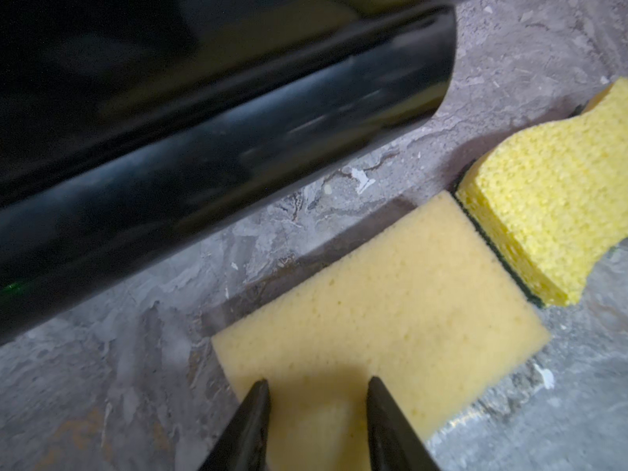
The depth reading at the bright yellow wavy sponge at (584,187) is 119 mm.
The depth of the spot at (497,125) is 153 mm.
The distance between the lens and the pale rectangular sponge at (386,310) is 101 mm.
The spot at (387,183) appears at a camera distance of 138 mm.
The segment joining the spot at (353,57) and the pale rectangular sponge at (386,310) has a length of 82 mm.
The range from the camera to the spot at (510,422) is 112 mm.
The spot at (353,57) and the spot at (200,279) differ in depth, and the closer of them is the spot at (353,57).
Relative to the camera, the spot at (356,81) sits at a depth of 84 mm.
